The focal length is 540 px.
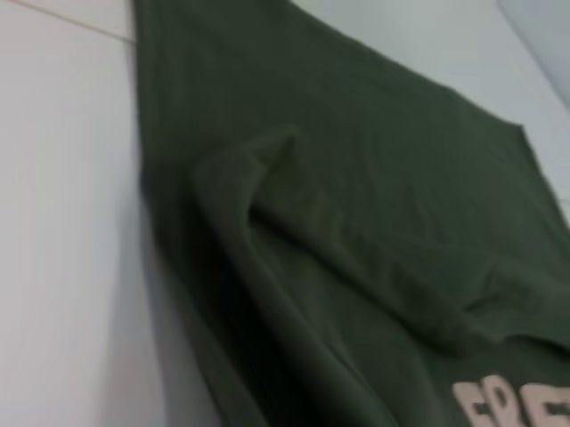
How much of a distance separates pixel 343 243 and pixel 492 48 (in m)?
0.634

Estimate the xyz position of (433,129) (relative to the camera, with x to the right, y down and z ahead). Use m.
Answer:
(0.141, -0.080, 0.497)

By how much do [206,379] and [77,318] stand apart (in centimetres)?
5.6

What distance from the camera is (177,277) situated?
9.33 inches

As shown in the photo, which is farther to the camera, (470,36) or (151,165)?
(470,36)

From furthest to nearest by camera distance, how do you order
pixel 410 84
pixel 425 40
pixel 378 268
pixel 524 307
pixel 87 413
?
pixel 425 40 > pixel 410 84 > pixel 524 307 > pixel 378 268 > pixel 87 413

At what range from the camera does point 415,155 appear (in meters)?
0.446

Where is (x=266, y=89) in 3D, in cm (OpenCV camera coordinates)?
(-0.8, -8.5, 36.4)

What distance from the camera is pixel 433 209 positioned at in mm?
412

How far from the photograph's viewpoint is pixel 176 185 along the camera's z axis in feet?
0.867

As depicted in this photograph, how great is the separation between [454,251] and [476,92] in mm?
328

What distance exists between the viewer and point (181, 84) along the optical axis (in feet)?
1.019

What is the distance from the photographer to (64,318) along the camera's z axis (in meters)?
0.198

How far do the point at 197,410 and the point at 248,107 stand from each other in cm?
19.3

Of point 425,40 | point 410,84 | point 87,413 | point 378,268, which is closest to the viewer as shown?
point 87,413

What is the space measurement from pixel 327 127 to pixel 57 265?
22.9 cm

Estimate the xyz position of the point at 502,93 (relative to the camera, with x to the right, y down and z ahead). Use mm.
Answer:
(293, -161, 717)

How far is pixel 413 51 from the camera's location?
592 millimetres

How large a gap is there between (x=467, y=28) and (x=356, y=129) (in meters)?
0.484

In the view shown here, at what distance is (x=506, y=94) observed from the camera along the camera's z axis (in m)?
0.724

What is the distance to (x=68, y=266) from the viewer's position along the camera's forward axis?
0.688ft
